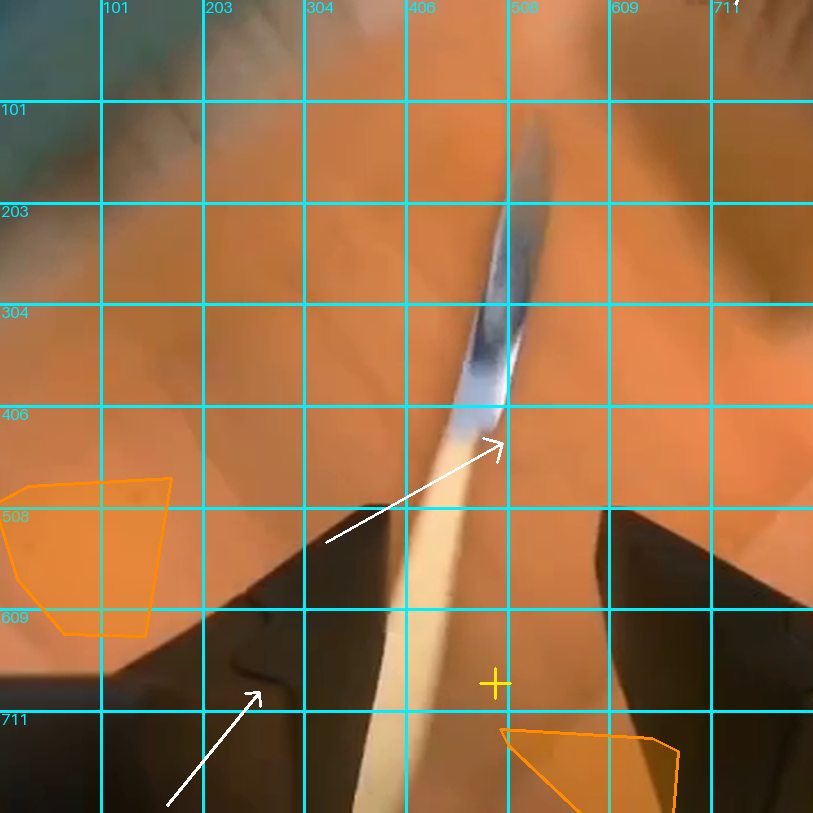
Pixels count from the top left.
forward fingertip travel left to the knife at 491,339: 13.0 cm
